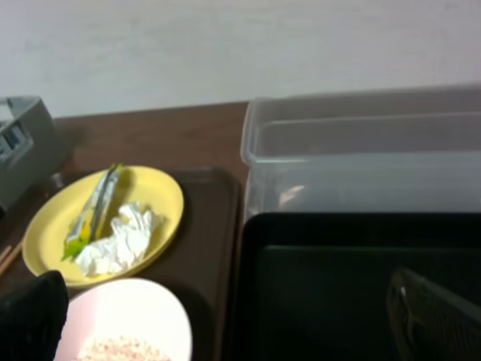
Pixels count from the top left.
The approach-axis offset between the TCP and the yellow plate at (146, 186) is thirty-two centimetres.
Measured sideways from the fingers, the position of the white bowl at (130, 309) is eight centimetres to the left.
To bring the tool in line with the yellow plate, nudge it left.
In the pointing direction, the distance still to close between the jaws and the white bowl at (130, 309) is thirteen centimetres.
